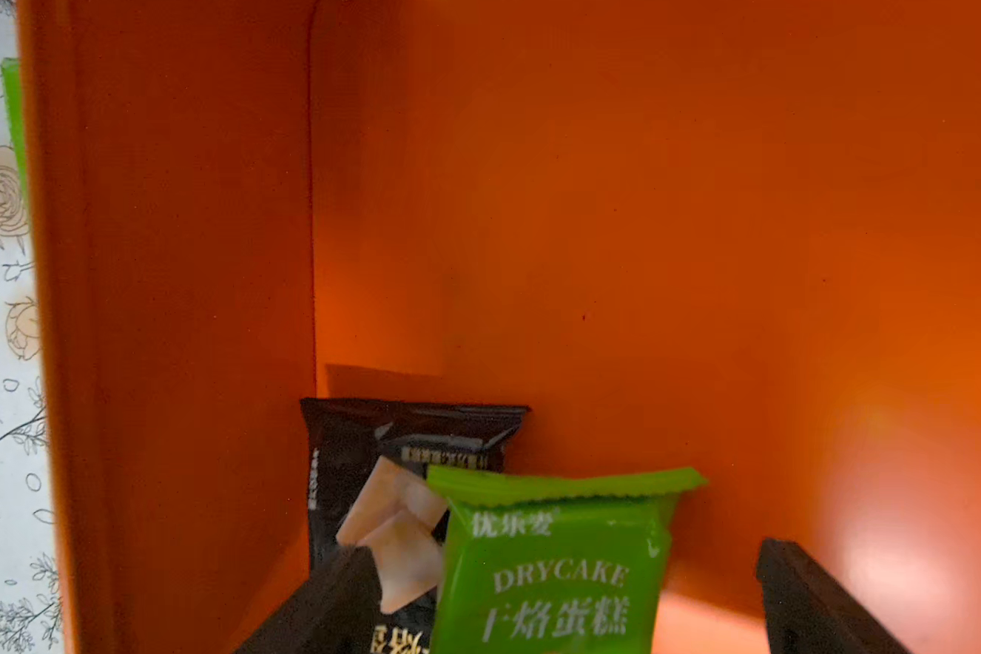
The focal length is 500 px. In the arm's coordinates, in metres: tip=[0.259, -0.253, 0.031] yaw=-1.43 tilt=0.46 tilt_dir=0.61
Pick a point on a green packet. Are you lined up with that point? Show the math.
Green packet: pixel (554, 589)
Spot straight below the gripper: (556, 564)
Error right in the image ≈ 0.001 m
Error up in the image ≈ -0.003 m
Image right, in the arm's axes = (cos(yaw), sin(yaw)) = (cos(-1.43), sin(-1.43)) = (0.140, -0.990)
Image up, in the arm's axes = (-sin(yaw), cos(yaw)) = (0.990, 0.140)
Move = error right × image right + error up × image up = 0.001 × (0.140, -0.990) + (-0.003) × (0.990, 0.140) = (-0.003, -0.001) m
Target = tip + move = (0.259, -0.253) + (-0.003, -0.001) = (0.256, -0.254) m
Distance to move = √((-0.003)² + (-0.001)²) = 0.003 m
Lined up (within 0.02 m)? 0.003 < 0.02, so yes
